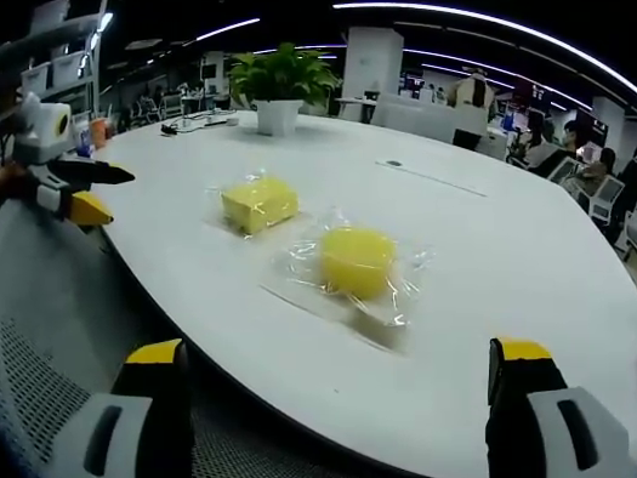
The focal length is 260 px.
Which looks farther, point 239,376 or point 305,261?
point 305,261

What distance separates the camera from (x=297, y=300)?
0.794 feet

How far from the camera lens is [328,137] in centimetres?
81.0

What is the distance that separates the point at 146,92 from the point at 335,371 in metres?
6.816

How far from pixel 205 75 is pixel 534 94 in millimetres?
6125

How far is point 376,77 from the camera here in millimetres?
4383

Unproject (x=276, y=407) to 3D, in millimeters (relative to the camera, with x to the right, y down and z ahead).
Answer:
(-33, 121, 154)

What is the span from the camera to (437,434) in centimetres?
12.9

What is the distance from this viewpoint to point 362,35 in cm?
405.8

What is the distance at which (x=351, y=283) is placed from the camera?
235 mm

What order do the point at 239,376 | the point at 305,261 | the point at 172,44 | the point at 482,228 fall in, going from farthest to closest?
the point at 172,44 → the point at 482,228 → the point at 305,261 → the point at 239,376

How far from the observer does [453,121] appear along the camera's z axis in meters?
1.001

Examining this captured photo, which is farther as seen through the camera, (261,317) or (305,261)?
(305,261)

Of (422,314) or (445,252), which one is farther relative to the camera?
(445,252)

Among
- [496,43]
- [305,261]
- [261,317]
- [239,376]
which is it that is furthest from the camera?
[496,43]

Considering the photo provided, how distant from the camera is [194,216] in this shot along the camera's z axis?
1.183 feet

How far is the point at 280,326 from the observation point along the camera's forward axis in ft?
0.705

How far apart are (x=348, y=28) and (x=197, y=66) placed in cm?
374.1

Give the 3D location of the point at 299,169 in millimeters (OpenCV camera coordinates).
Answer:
(-43, -151, 540)

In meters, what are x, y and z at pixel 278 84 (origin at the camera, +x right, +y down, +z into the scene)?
(-0.136, -0.488, 0.700)

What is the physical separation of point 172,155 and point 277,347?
2.223 feet

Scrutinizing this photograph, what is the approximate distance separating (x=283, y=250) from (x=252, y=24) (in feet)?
20.751

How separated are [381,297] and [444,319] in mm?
68
